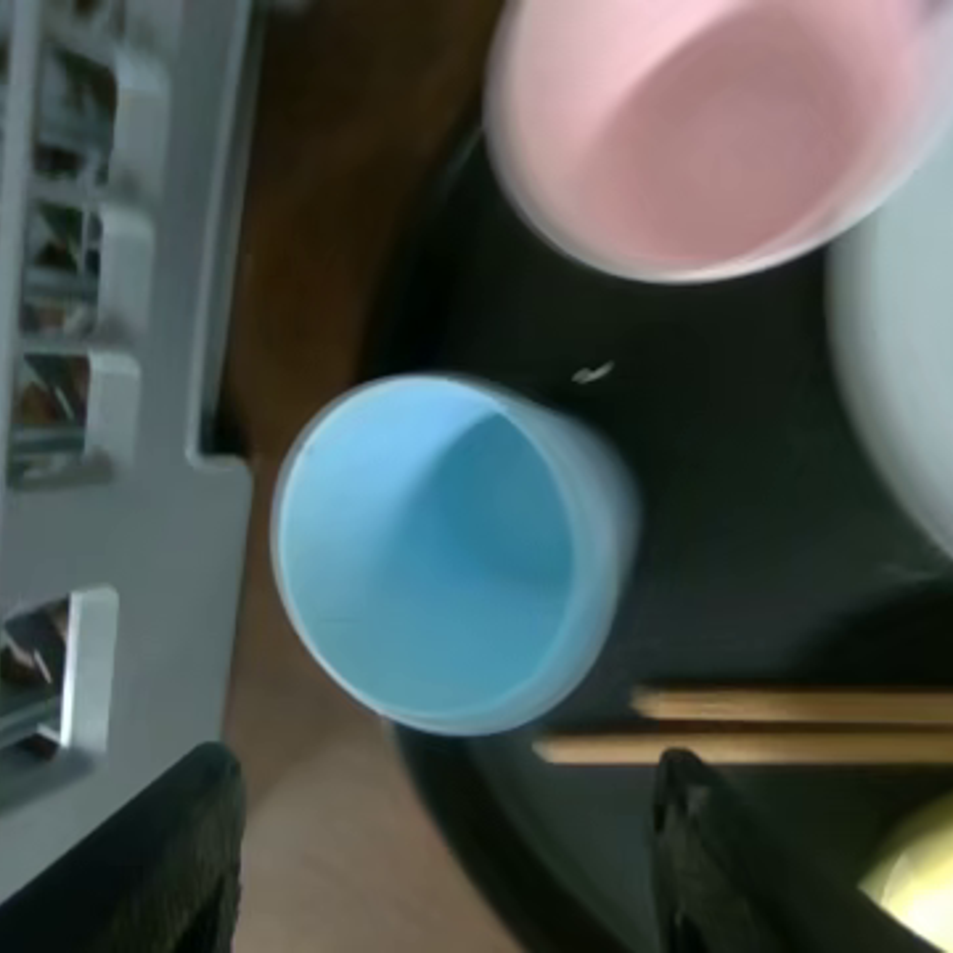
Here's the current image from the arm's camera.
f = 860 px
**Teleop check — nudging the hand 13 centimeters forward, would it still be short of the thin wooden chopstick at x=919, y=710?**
No.

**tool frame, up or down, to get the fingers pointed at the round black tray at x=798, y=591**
Move the gripper down.

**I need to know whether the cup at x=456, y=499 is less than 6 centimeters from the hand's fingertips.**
No.

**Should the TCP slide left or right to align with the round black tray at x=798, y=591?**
Right.

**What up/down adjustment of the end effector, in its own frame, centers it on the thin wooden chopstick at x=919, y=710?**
You'd move 7.6 centimeters down.

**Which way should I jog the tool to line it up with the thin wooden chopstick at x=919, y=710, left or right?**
That's right.

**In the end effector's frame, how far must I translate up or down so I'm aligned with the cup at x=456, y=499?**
It's 3.7 centimeters down.

